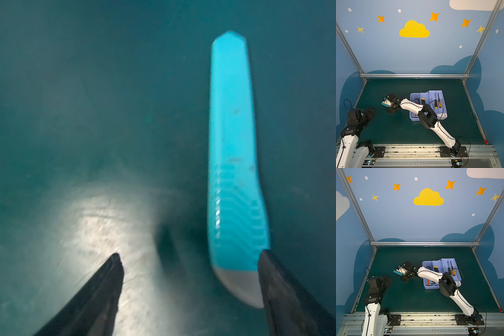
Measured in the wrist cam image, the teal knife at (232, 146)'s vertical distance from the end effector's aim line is 4.3 cm up.
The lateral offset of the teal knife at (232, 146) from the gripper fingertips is 3.0 cm right.
